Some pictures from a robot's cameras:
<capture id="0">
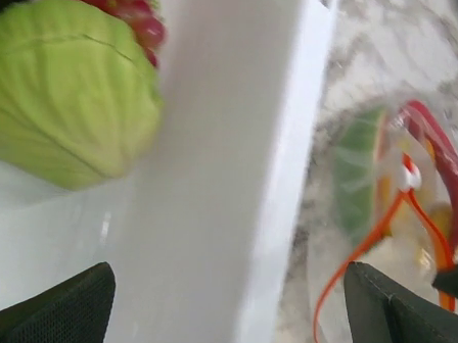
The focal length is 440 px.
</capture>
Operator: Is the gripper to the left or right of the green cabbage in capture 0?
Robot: right
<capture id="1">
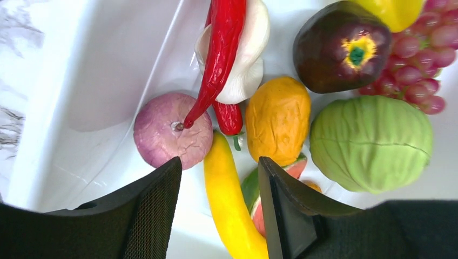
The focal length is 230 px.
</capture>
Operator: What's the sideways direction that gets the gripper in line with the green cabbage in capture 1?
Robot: right
